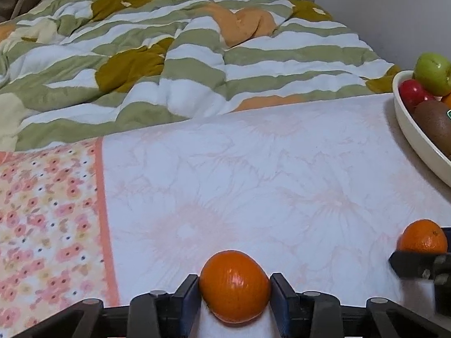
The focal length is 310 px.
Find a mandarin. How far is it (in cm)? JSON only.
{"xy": [235, 288], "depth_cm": 13.5}
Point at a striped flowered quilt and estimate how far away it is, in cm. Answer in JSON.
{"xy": [84, 65], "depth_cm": 55.1}
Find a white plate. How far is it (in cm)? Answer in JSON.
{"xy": [416, 140], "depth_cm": 23.9}
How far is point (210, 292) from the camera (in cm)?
13.9
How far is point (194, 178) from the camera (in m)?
0.212
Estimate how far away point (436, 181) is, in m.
0.248
